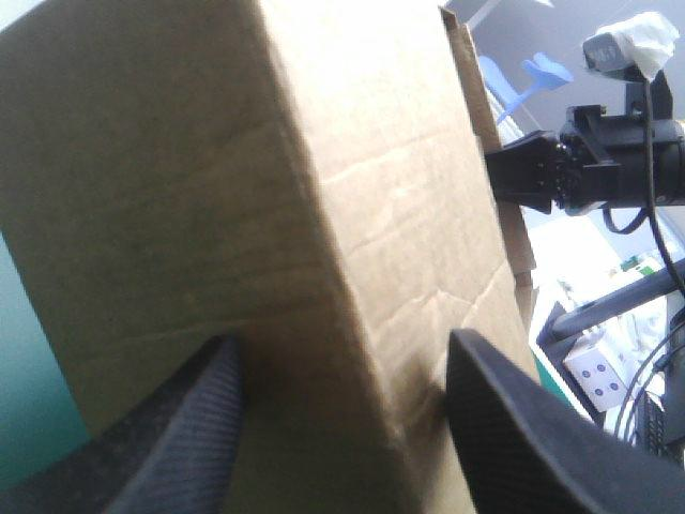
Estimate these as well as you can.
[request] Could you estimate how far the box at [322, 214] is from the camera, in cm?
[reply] 10.0 centimetres
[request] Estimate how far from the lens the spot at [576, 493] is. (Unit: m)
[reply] 0.060 metres
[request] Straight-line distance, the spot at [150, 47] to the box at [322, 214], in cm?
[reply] 4.7 centimetres
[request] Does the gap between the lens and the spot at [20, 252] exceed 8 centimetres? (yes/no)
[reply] yes
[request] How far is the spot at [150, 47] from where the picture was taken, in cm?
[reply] 10.5 centimetres
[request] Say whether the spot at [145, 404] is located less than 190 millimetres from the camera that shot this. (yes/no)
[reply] yes
